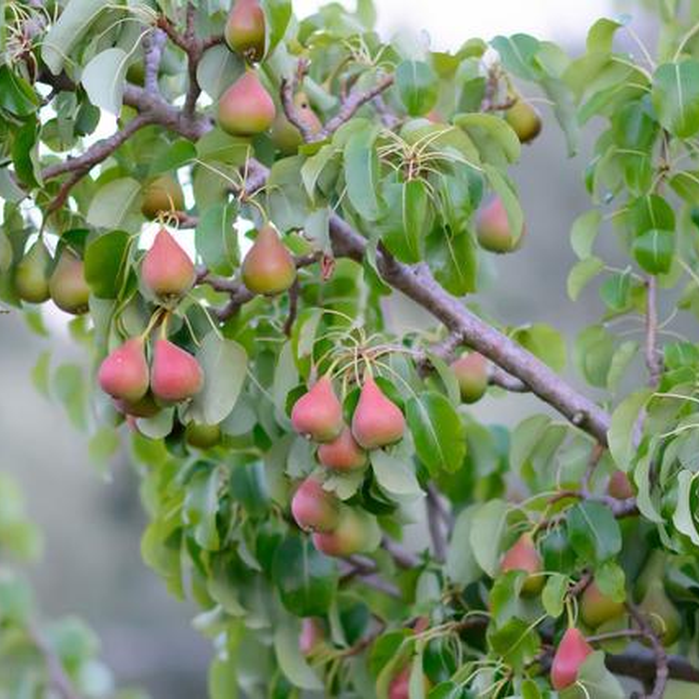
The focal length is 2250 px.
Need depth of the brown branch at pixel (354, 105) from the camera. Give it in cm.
~199.4 centimeters.
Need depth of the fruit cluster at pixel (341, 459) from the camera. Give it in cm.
~185.1 centimeters.
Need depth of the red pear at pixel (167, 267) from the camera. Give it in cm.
~182.1 centimeters.
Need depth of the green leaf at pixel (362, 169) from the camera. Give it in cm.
~179.2 centimeters.
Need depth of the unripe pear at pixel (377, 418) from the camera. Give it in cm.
~181.9 centimeters.
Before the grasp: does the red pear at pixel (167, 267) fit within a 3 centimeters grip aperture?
No.
